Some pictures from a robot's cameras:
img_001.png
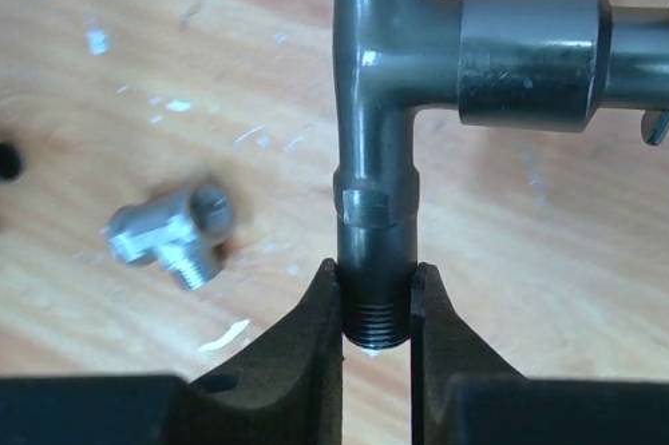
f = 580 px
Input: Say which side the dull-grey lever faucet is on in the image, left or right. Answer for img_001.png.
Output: Right
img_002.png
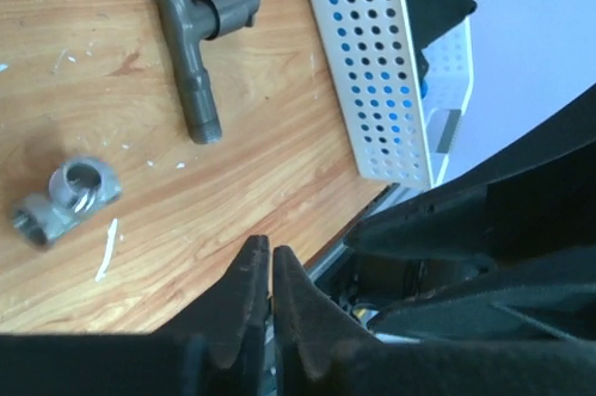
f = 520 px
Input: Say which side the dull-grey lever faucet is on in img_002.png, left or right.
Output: Left
